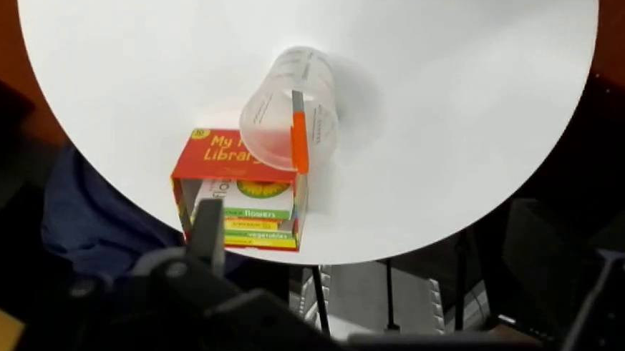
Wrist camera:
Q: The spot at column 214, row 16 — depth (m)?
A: ~0.538 m
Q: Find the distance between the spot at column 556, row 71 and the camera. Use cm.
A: ~55.7 cm
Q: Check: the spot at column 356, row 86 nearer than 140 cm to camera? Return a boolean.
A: True
